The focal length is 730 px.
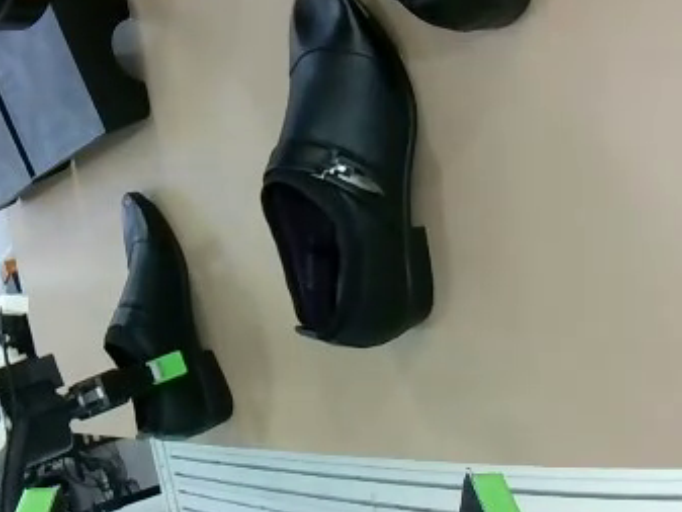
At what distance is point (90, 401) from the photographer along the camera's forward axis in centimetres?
63.0

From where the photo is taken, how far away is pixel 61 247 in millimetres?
996

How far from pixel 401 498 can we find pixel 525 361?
14.19 inches

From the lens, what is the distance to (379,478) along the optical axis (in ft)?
2.634

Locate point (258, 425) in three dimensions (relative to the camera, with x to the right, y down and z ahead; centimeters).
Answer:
(-8.1, 16.9, 71.6)

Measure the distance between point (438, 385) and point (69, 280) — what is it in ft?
2.110

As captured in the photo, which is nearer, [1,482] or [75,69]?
[1,482]

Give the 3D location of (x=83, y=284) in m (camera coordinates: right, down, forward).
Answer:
(-0.347, 0.037, 0.956)

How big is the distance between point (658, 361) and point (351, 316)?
0.200m

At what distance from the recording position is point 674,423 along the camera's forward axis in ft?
1.341

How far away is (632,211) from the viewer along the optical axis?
0.413 metres

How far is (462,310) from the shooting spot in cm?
51.6

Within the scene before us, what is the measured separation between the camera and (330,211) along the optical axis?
1.565ft

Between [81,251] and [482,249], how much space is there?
2.071 feet

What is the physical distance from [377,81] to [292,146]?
0.245 ft

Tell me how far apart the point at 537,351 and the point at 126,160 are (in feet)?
1.782

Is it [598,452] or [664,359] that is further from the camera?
[598,452]

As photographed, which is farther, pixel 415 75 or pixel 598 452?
pixel 415 75

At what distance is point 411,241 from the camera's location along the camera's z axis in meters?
0.515

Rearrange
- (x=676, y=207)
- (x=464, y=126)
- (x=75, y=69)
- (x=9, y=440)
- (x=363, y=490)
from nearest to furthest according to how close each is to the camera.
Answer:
(x=676, y=207) → (x=464, y=126) → (x=9, y=440) → (x=75, y=69) → (x=363, y=490)

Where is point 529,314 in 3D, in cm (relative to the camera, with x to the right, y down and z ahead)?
(12.5, 3.8, 47.6)

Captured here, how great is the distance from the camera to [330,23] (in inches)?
20.47

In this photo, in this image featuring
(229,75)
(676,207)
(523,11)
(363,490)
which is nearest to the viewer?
(676,207)
